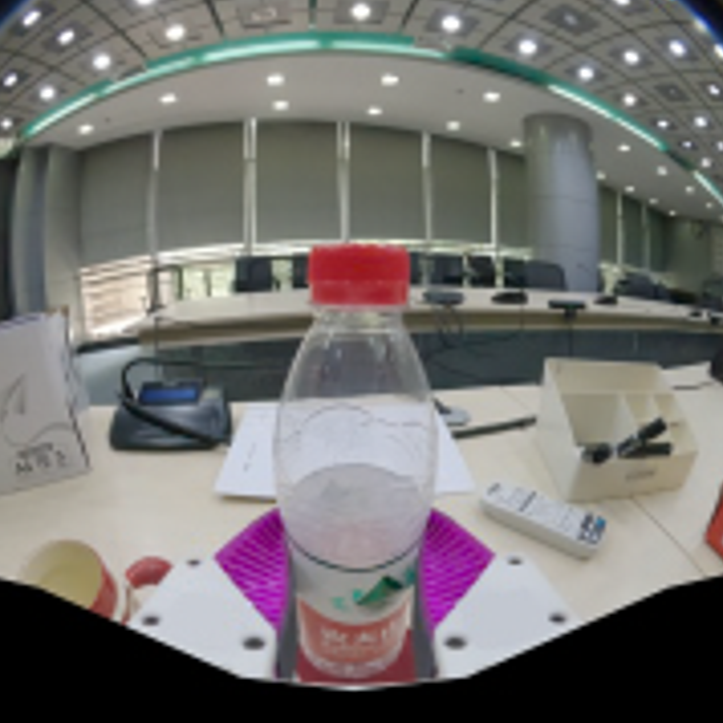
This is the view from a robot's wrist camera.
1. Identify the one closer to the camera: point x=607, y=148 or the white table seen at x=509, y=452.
the white table seen at x=509, y=452
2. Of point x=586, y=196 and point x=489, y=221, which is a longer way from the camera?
point x=489, y=221
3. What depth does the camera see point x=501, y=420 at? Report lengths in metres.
approximately 0.53 m
